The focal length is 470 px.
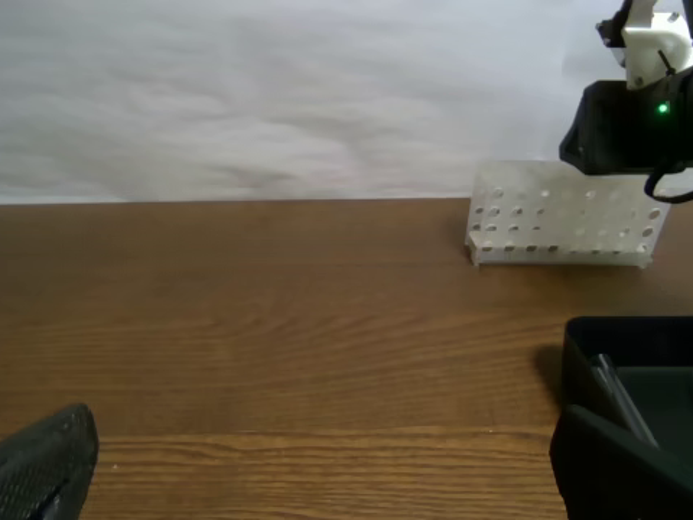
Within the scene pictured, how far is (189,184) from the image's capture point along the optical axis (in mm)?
615

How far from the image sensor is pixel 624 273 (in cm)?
48.1

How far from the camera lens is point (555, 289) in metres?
0.455

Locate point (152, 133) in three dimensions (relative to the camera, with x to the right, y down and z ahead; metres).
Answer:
(-0.247, -0.161, 0.580)

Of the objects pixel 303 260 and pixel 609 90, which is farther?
pixel 303 260

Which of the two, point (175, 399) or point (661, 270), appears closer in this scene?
point (175, 399)

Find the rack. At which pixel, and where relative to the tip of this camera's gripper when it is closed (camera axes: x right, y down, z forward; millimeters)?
(566, 217), offset (218, -78, 368)

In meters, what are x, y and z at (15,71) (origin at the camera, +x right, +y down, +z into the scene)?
(-0.398, -0.226, 0.536)

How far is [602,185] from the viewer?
0.449 metres

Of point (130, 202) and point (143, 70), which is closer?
point (143, 70)

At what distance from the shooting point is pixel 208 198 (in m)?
0.628

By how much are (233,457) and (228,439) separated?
14 millimetres

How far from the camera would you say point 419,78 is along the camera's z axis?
567mm

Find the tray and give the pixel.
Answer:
(591, 354)

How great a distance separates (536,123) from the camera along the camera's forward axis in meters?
0.602

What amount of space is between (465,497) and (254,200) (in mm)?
464

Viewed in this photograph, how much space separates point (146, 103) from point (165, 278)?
0.243 meters

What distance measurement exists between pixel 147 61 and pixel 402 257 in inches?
14.82

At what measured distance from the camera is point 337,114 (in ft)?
1.910
